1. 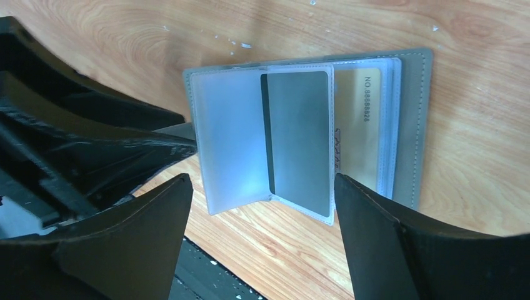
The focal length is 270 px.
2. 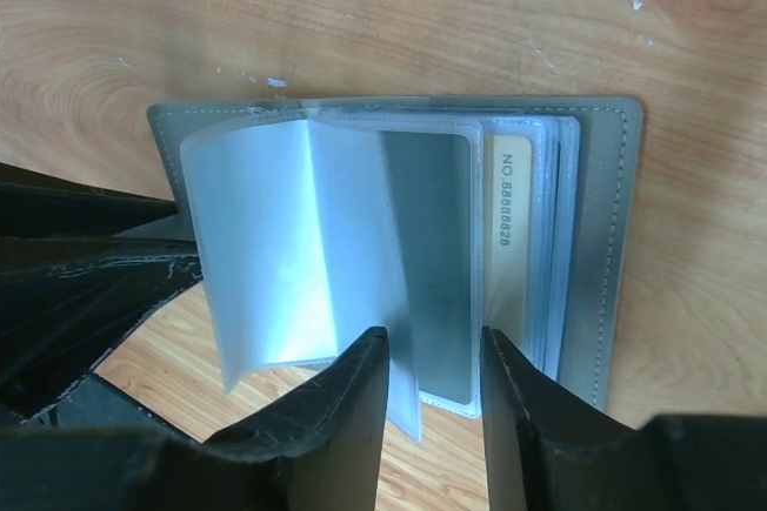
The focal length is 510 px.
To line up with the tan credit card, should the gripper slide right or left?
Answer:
right
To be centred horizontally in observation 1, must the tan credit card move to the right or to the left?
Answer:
left
